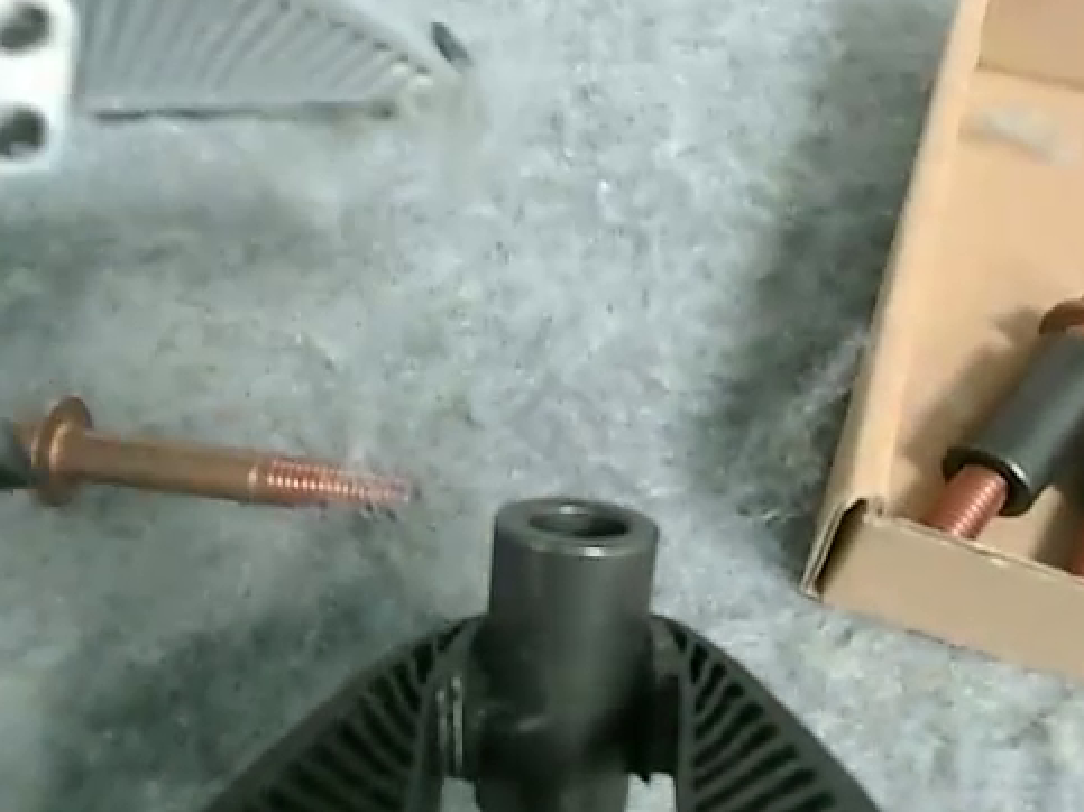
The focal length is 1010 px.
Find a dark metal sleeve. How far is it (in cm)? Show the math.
Location: (1069, 380)
Endpoints: (1006, 396), (1072, 451)
Span in pixels = √((1072 - 1006)² + (451 - 396)²) = 86 px
Real span ≈ 1.4 cm
Depth = focal length · real span / span in pixels = 1010 · 1.4 / 86 = 16.4 cm
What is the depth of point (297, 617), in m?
0.173
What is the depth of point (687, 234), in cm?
21.7
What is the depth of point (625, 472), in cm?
18.8
